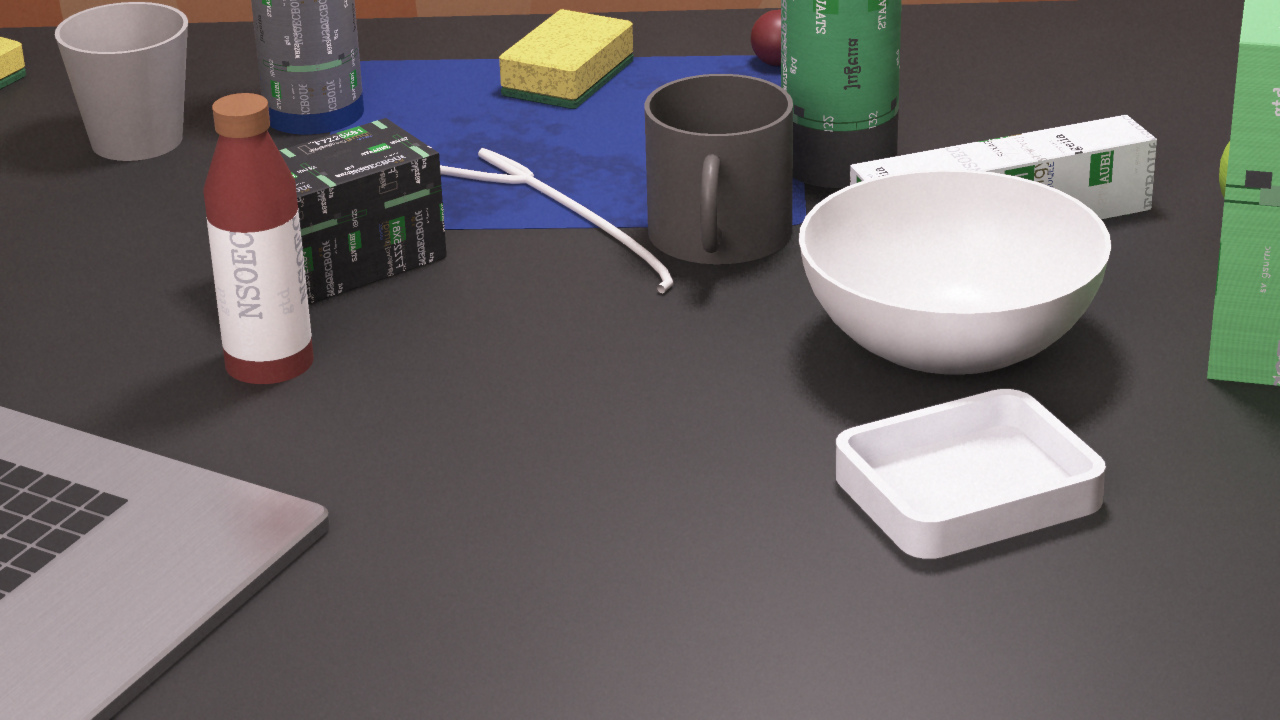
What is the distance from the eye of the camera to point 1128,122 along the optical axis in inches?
63.99

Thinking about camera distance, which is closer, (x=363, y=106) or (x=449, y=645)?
(x=449, y=645)

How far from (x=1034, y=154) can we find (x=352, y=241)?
1.373ft

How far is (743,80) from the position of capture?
1.613 m

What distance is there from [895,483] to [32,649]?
0.448 meters

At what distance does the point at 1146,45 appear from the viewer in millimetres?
1851

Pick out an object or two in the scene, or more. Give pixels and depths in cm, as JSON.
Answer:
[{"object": "bottle", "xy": [256, 247], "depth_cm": 143.1}, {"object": "sponge", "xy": [566, 59], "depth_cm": 178.0}]

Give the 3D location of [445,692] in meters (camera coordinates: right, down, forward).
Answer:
(-0.092, 0.157, 1.224)

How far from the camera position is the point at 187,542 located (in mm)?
1317

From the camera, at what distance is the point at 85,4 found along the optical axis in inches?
88.56

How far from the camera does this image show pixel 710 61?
1.846 meters

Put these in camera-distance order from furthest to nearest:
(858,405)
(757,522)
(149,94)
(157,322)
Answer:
(149,94) → (157,322) → (858,405) → (757,522)

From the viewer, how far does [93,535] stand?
4.346 ft

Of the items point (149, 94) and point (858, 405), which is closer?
point (858, 405)

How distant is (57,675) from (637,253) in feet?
1.663

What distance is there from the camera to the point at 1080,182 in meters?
1.601

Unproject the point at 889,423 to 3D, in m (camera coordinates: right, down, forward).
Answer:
(0.132, 0.034, 1.378)

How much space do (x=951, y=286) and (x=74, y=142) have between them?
61.8 centimetres
